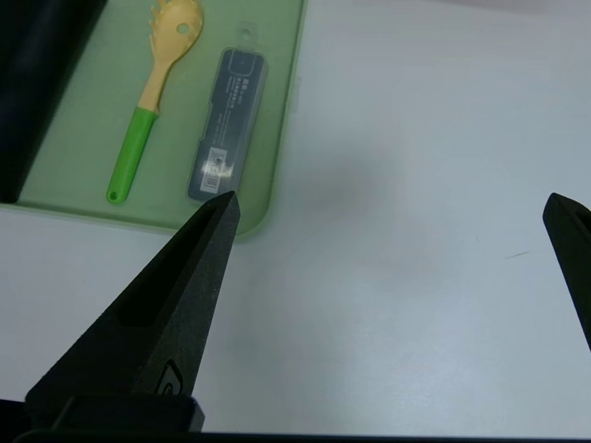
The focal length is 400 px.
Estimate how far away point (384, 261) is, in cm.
31.7
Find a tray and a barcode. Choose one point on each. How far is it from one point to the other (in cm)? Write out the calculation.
Tray: at (257, 25), depth ~ 32.9 cm
Barcode: at (217, 157), depth ~ 30.2 cm
Difference in the image plane ~ 11.7 cm
Depth difference = 32.9 - 30.2 = 2.7 cm
Straight-line distance = sqrt(difference in the image plane**2 + depth difference**2) = sqrt(11.7**2 + 2.7**2) = 12.0 cm
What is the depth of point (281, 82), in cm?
32.5
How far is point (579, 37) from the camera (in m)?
0.34
